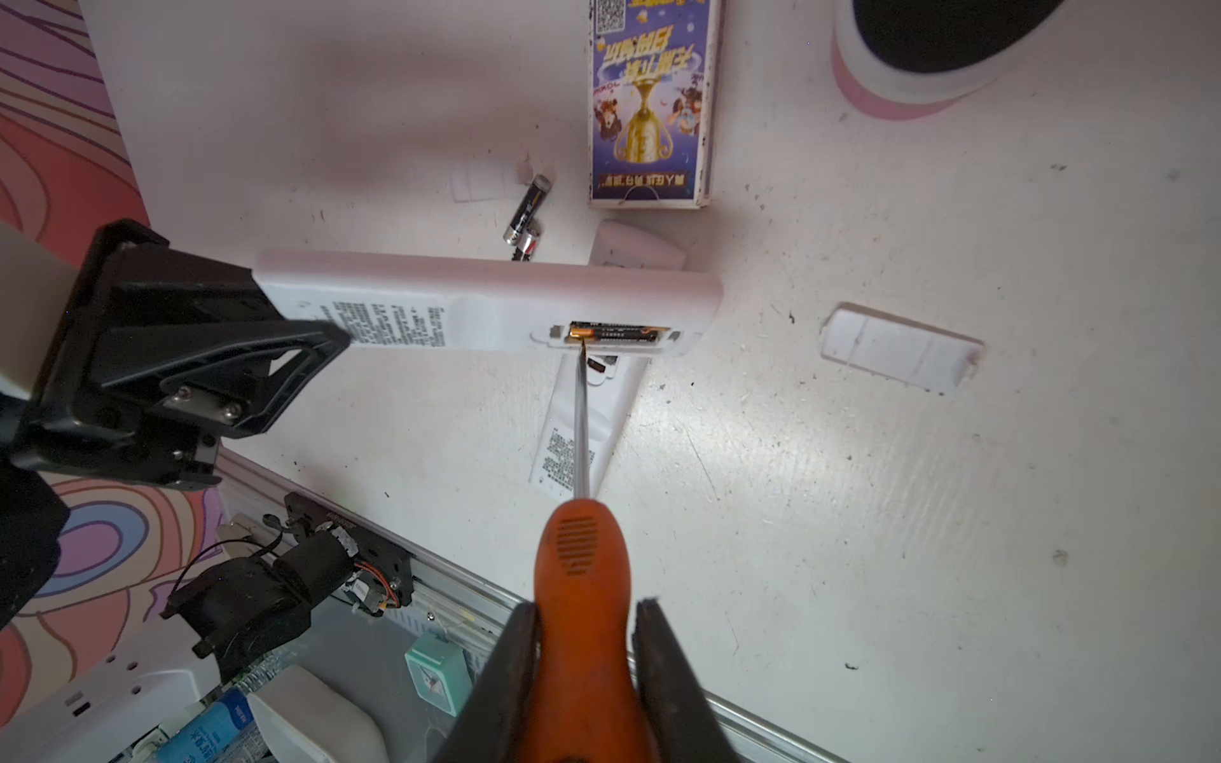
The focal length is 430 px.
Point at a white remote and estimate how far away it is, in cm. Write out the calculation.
Location: (488, 301)
Edge pixels: (266, 295), (713, 318)
Size in pixels = √((713 - 266)² + (318 - 295)²) = 448 px
Physical size ≈ 17.1 cm
Distance from the camera = focal length × physical size / size in pixels = 430 × 17.1 / 448 = 16.4 cm
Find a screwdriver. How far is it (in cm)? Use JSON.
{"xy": [580, 549], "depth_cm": 9.5}
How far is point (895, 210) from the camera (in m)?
0.183
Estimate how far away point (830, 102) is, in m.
0.181
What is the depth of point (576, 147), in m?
0.235
